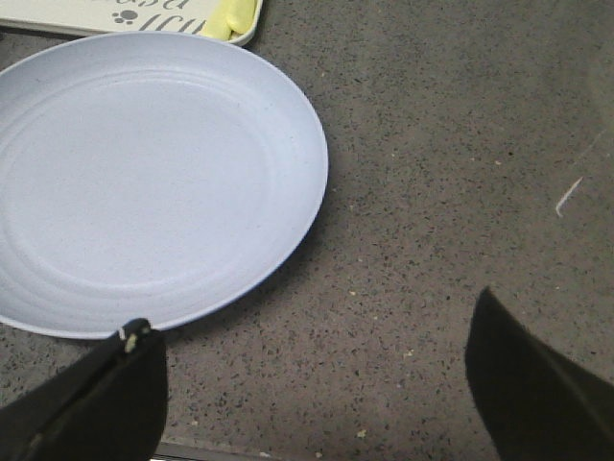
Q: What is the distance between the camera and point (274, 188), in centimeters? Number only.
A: 29.9
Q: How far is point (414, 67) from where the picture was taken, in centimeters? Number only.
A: 38.5
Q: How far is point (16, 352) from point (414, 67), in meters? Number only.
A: 0.335
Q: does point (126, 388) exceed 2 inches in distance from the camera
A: Yes
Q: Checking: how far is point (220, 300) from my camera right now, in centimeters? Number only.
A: 23.4
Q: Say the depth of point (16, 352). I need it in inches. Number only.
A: 9.4
